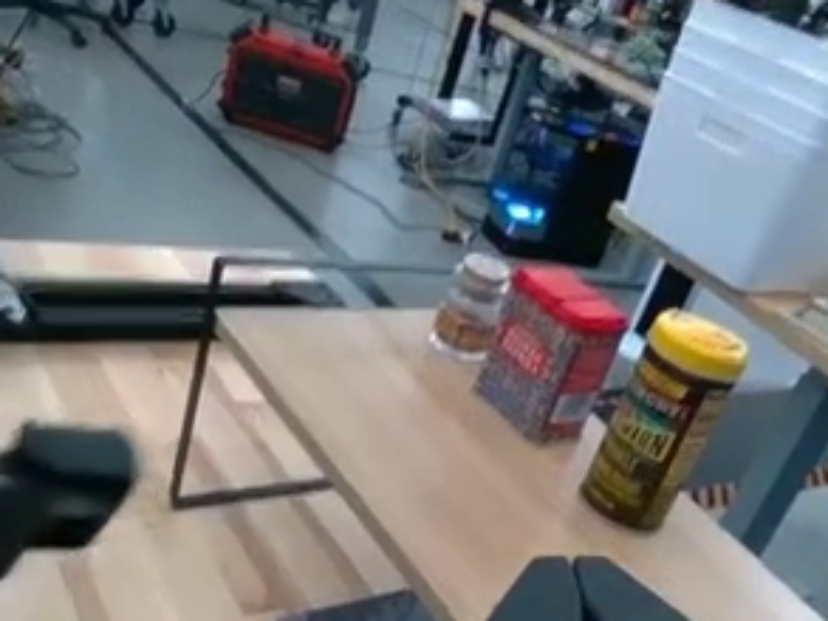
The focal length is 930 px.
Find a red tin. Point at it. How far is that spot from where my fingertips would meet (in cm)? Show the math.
Where the fingertips would meet: at (584, 594), depth: about 10.9 cm
Red tin: at (555, 348), depth: about 50.5 cm
Ahead = object depth - fingertip depth = 50.5 - 10.9 = 39.6 cm
Right of the fingertips: about 2.2 cm
Down from the fingertips: about -6.7 cm
Straight-line distance = sqrt(ahead^2 + right^2 + down^2) = sqrt(39.6^2 + 2.2^2 + (-6.7)^2) = 40.2 cm
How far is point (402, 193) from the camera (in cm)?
363.3
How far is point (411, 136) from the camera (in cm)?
407.6
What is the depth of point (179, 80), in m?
3.877
